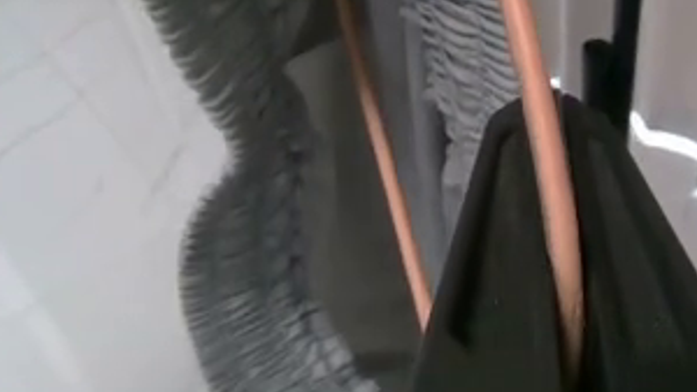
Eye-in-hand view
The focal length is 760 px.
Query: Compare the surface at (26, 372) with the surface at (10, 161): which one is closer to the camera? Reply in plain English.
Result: The surface at (26, 372), by the look of it.
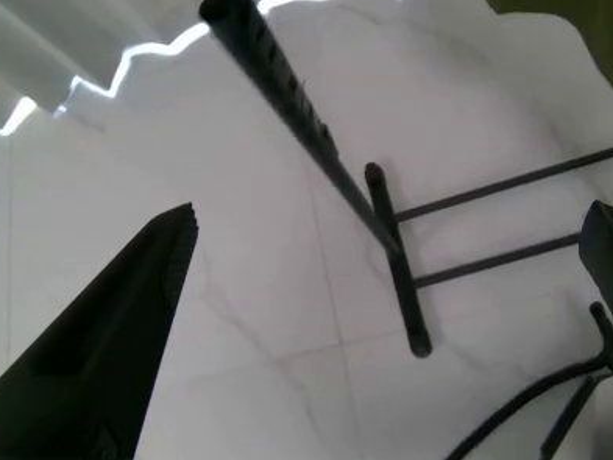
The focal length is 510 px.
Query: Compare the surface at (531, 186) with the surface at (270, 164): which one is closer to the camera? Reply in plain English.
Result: The surface at (531, 186), by the look of it.
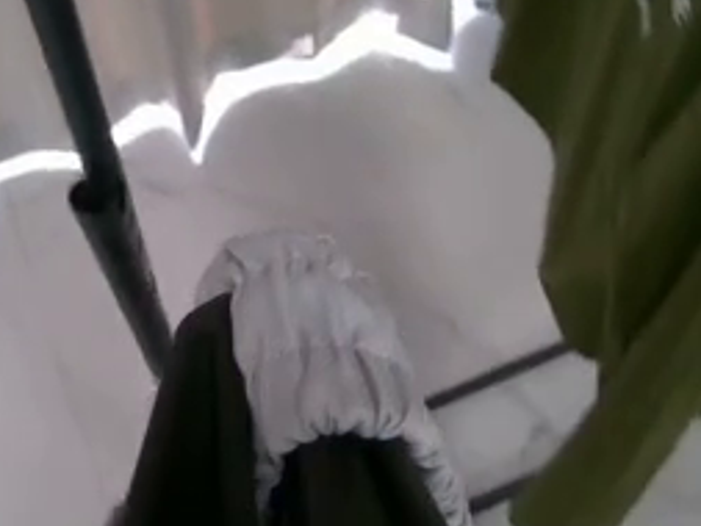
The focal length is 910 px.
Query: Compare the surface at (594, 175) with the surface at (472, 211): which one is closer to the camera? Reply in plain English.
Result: The surface at (594, 175), by the look of it.
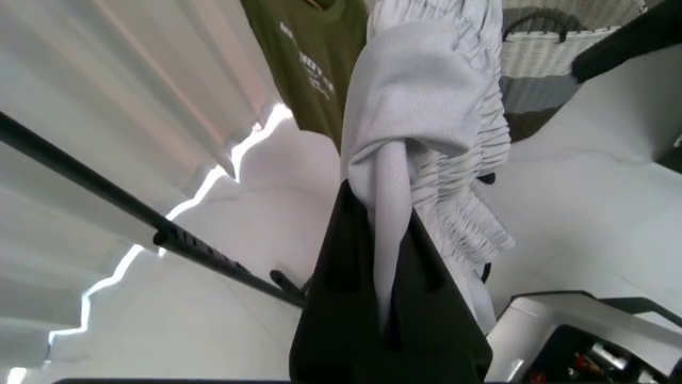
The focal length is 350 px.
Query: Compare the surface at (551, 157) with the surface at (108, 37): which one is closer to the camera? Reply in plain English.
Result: The surface at (108, 37), by the look of it.
